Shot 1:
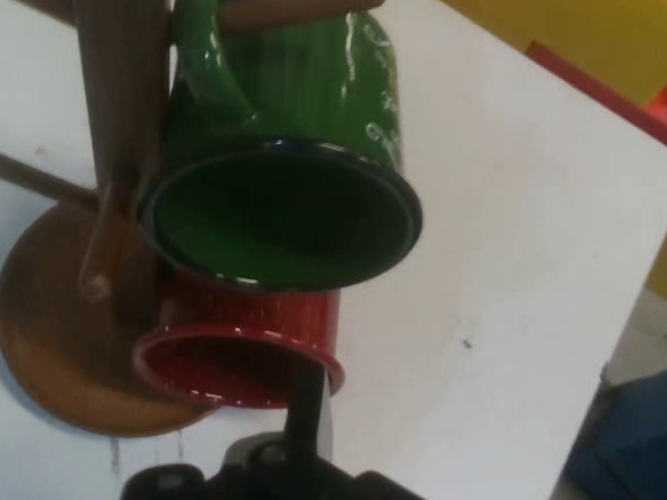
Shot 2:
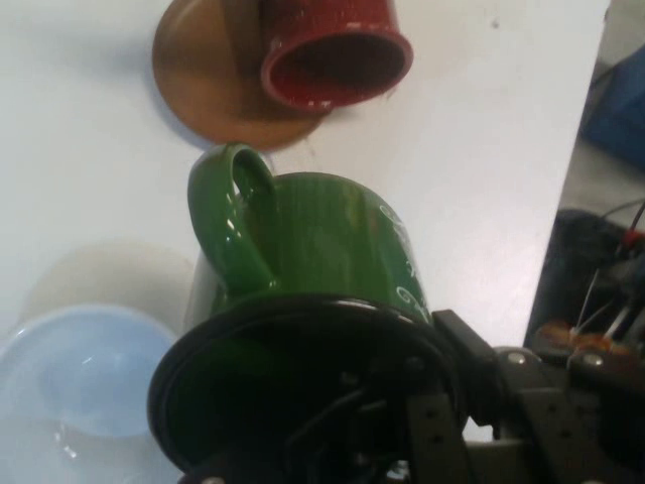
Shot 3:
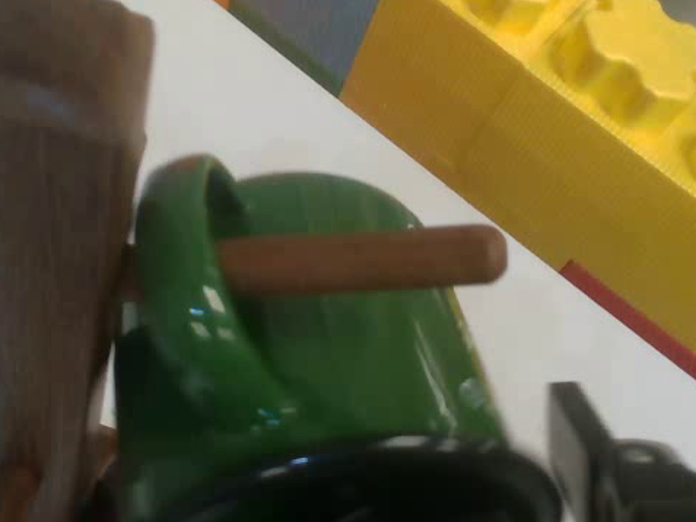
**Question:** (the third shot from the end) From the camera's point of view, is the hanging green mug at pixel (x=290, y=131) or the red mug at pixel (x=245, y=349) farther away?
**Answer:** the red mug

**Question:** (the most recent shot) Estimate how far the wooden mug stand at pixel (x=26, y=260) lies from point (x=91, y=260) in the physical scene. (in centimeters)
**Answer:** ~0.9 centimeters

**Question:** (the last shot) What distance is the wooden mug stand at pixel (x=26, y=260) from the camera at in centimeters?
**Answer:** ~12.8 centimeters

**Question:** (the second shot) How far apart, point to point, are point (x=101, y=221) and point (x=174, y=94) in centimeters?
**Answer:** ~11.0 centimeters

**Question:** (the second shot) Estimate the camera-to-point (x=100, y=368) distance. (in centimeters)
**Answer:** ~44.0 centimeters

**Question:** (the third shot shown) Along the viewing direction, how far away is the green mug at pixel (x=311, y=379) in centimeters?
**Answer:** ~13.7 centimeters

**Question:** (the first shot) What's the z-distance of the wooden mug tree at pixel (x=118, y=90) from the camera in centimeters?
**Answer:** ~24.2 centimeters

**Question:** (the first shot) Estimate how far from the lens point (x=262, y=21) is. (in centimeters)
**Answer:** ~22.0 centimeters

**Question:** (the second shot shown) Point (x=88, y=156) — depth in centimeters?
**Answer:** ~46.4 centimeters

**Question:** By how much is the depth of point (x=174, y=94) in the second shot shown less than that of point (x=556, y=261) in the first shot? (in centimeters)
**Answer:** 8.6 centimeters

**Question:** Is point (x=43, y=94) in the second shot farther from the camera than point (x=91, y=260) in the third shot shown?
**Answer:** yep

